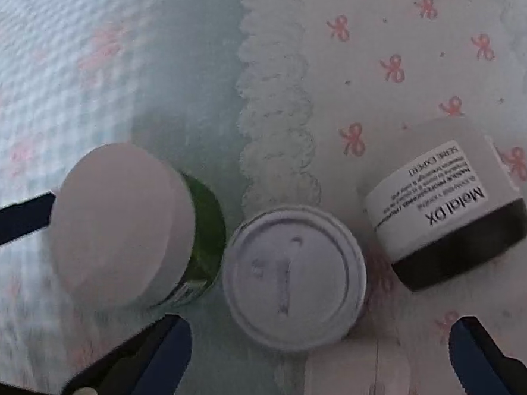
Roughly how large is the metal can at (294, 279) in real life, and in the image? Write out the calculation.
True span ≈ 5.0 cm
Edges: (274, 209), (315, 347)
Span in the image = √((315 − 274)² + (347 − 209)²) = 144 px
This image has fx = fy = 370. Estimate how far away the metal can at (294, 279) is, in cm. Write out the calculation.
Distance = focal length × true span ÷ span in the image = 370 × 5.0 ÷ 144 = 12.8 cm
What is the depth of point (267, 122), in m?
0.171
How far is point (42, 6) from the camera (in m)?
0.246
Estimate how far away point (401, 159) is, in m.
0.113
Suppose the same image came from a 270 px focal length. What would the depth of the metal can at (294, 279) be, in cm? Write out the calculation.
Distance = focal length × true span ÷ span in the image = 270 × 5.0 ÷ 144 = 9.4 cm
